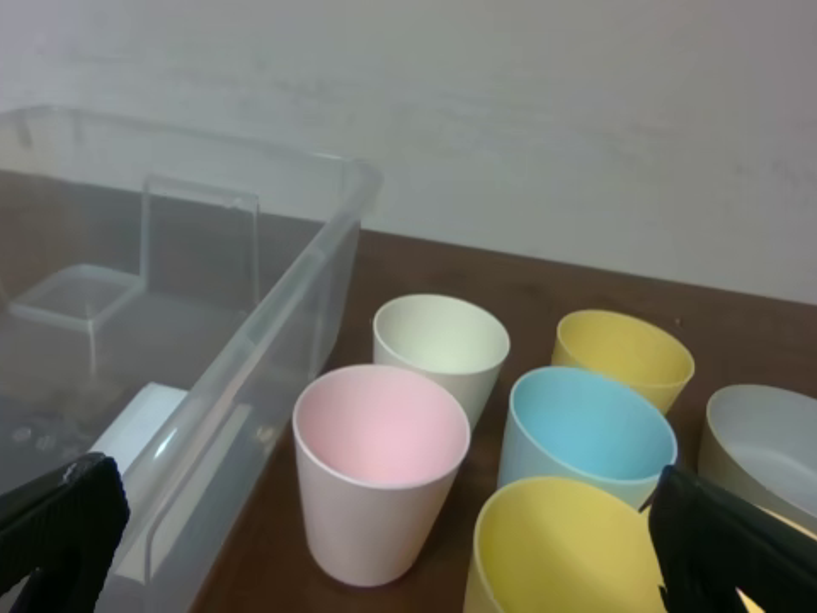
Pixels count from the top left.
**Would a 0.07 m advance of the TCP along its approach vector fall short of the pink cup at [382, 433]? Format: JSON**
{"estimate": true}

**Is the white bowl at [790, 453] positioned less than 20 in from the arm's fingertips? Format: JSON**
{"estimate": true}

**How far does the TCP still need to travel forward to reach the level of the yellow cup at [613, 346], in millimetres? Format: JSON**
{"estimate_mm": 238}

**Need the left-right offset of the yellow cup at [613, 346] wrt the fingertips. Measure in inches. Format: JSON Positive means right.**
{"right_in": 5.8}

